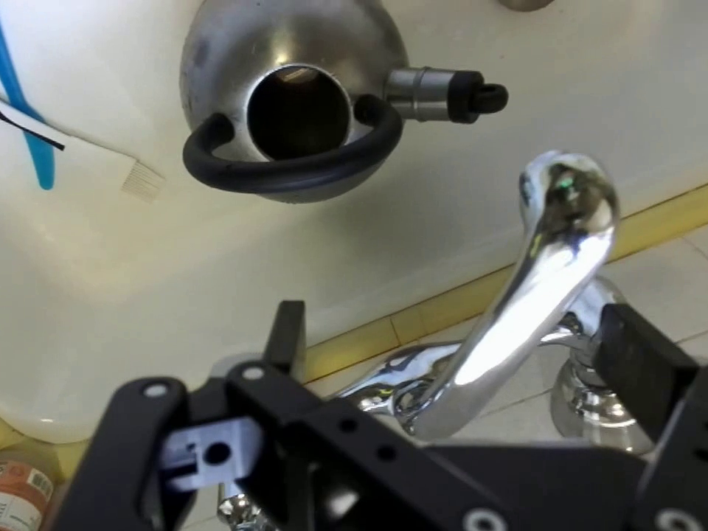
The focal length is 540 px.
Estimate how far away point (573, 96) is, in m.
0.512
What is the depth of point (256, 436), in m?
0.114
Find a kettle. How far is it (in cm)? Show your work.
Location: (304, 91)
Edges: (182, 101), (506, 101)
Apparent size = 506 - 182 = 324 px
Real size ≈ 23.7 cm
Depth = focal length * real size / apparent size = 540 * 23.7 / 324 = 39.5 cm
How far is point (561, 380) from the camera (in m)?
0.335
